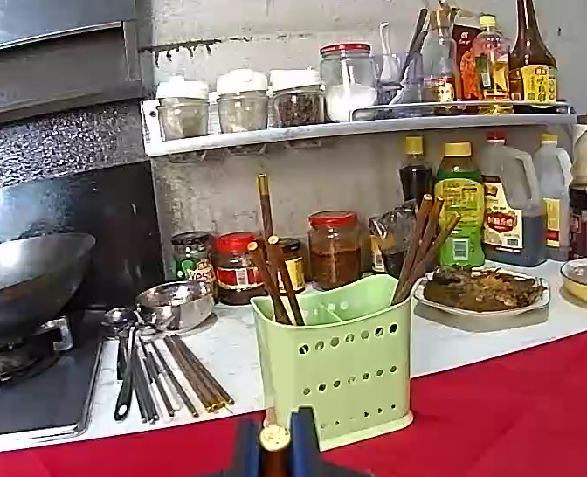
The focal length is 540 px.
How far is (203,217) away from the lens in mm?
946

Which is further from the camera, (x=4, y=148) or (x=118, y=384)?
(x=4, y=148)

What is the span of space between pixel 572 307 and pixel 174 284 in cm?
64.8

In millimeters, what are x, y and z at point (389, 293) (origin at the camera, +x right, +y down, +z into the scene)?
(95, 54, 528)

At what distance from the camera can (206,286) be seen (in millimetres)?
866

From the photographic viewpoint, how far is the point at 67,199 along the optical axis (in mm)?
876

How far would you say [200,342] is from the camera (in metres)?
0.77

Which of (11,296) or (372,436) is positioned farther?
(11,296)

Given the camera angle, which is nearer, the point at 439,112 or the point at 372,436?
the point at 372,436

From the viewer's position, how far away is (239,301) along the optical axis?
91.2 centimetres

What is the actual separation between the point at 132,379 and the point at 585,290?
0.67m

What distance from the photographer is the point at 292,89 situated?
84.3 cm

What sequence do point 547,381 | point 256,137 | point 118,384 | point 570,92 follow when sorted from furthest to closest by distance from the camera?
point 570,92 → point 256,137 → point 118,384 → point 547,381

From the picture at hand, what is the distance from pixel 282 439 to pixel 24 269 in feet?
2.73

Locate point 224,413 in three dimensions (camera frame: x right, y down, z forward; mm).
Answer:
(-76, 191, 564)

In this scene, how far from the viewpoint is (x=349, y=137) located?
984mm

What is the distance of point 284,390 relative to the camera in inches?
18.09

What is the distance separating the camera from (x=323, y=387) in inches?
18.33

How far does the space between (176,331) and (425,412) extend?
0.43 m

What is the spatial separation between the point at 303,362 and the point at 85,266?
409mm

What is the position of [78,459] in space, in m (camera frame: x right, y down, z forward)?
(-0.216, 0.217, 0.474)

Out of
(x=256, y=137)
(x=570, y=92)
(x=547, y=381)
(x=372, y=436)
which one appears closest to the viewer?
(x=372, y=436)

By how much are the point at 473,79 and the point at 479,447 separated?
2.321 ft
